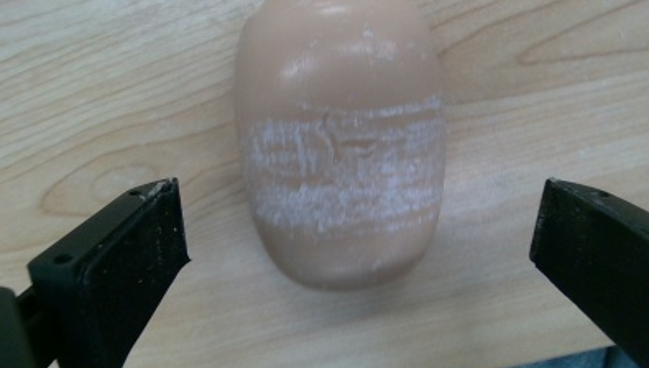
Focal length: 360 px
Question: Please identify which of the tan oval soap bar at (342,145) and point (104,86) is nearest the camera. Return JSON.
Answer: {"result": "tan oval soap bar at (342,145)"}

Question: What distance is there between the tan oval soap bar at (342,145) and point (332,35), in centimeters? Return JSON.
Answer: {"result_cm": 2.2}

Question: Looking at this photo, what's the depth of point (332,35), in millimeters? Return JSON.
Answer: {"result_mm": 72}

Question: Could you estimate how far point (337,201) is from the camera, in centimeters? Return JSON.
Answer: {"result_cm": 9.4}

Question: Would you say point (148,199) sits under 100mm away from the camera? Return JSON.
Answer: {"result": true}

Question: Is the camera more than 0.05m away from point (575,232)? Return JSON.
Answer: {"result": true}

